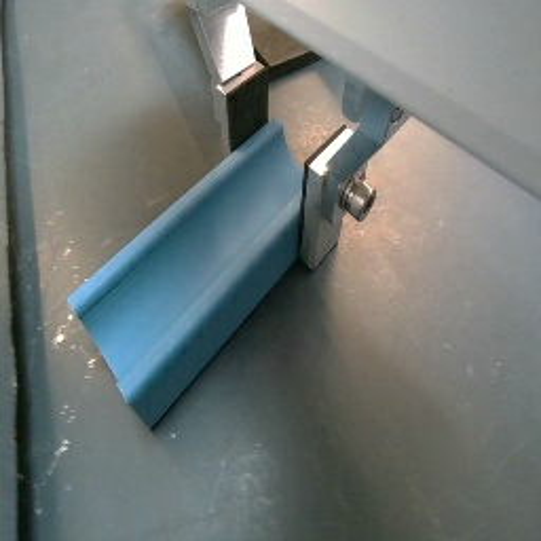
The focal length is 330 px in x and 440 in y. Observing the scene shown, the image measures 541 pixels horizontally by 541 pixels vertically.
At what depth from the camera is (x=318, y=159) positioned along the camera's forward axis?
118mm

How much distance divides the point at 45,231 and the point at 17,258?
1.5 centimetres

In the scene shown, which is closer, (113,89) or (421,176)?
(421,176)

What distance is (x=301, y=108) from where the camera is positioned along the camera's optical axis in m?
0.191

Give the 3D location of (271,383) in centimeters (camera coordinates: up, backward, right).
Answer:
(-3.0, -11.7, 0.3)

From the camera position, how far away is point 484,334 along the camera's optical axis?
0.397ft

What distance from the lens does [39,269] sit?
14.5 cm

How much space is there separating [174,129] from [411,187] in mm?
129

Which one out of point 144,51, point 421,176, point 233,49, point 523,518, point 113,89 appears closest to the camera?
point 523,518

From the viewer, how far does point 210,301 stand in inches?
4.64

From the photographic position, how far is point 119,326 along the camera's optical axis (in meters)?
0.112

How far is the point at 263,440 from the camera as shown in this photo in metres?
0.108

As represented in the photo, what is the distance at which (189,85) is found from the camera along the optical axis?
0.681ft

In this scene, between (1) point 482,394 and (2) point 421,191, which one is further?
(2) point 421,191

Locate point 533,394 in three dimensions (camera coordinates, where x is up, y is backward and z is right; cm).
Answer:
(-3.1, -11.0, 9.1)

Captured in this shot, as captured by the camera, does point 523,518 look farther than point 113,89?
No

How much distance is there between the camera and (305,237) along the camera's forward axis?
0.137 meters

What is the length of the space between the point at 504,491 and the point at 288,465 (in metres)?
0.064

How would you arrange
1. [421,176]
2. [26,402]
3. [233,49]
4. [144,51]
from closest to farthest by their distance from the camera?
[26,402] < [233,49] < [421,176] < [144,51]

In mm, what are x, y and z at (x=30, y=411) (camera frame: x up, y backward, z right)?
(-37, -116, -83)

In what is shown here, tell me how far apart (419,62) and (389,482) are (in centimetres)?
8.8

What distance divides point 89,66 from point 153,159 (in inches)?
3.87

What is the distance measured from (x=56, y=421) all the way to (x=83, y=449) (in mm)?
14
